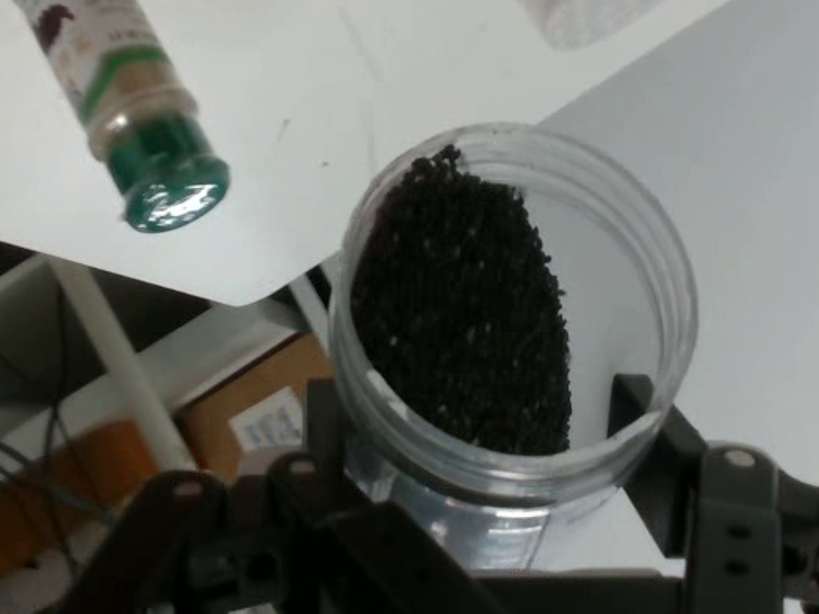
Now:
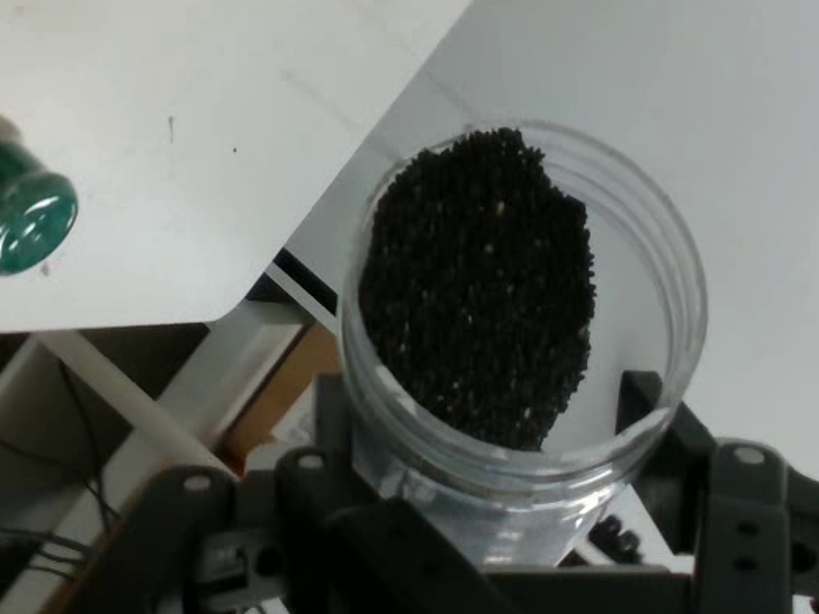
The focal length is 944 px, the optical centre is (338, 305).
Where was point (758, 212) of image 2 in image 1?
[760, 380]
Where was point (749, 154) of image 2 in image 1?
[770, 324]
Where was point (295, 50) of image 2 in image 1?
[413, 95]
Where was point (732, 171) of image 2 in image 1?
[749, 334]
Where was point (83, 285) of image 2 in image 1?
[146, 239]
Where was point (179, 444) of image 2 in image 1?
[145, 402]
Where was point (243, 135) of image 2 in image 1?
[337, 153]
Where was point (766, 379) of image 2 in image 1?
hidden
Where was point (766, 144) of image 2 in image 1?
[789, 321]
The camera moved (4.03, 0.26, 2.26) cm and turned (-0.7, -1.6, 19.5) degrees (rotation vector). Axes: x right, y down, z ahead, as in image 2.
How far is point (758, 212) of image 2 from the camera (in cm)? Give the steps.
In image 1: (760, 380)
Lens distortion: small
Corrected for the turn = (760, 380) rotated by (0.7, 1.6, -19.5) degrees = (790, 218)
Parallax in x = 790 − 758 = 32 px
Pixels from centre = 790 − 338 = 452 px
Depth = (focal length × move right − pixels from centre × move ahead) / parallax = (944 × 4.03 − 452 × 2.26) / 32 = (3804.32 − 1021.52) / 32 = 2782.8 / 32 = 87.0 cm
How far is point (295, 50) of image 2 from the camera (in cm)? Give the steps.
In image 1: (413, 95)
Lens distortion: small
Corrected for the turn = (413, 95) rotated by (0.7, 1.6, -19.5) degrees = (363, 65)
Parallax in x = 363 − 295 = 68 px
Pixels from centre = 363 − 338 = 25 px
Depth = (focal length × move right − pixels from centre × move ahead) / parallax = (944 × 4.03 − 25 × 2.26) / 68 = (3804.32 − 56.5) / 68 = 3747.82 / 68 = 55.1 cm
